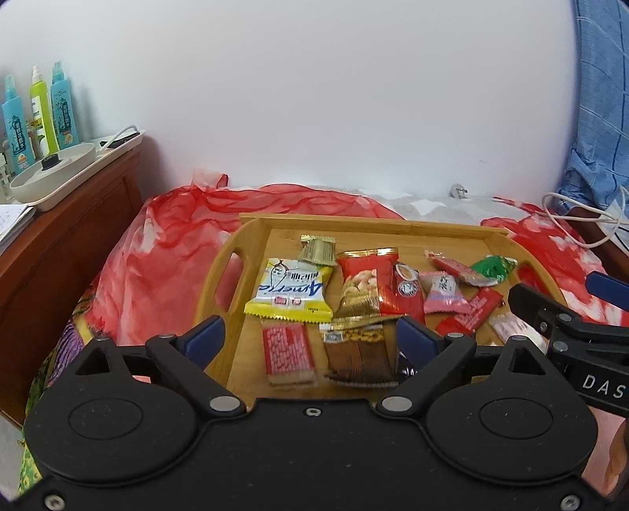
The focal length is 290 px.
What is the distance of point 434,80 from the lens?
1.430 feet

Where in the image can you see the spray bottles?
(37, 114)

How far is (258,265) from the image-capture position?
12.18 inches

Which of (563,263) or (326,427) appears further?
(563,263)

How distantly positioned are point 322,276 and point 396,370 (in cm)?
11.0

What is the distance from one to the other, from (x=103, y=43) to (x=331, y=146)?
523 mm

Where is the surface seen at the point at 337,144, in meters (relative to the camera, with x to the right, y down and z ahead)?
(0.047, -0.189, 0.518)

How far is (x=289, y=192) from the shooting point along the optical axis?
47.1 centimetres

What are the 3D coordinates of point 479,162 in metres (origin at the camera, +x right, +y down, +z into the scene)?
(0.350, -0.177, 0.524)

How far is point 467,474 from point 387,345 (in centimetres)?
18.2

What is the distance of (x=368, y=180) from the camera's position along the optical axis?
21.97 inches

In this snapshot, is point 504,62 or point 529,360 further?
point 504,62

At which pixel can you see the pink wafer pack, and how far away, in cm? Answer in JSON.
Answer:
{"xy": [289, 356], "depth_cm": 21.2}

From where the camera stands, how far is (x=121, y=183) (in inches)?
15.90

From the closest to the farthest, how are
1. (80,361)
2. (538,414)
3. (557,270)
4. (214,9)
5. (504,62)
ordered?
(538,414) → (80,361) → (557,270) → (214,9) → (504,62)

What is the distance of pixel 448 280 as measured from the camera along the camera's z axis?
0.834 ft

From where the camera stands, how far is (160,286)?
0.289 m

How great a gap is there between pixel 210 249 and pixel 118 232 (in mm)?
205

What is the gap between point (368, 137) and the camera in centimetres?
50.9
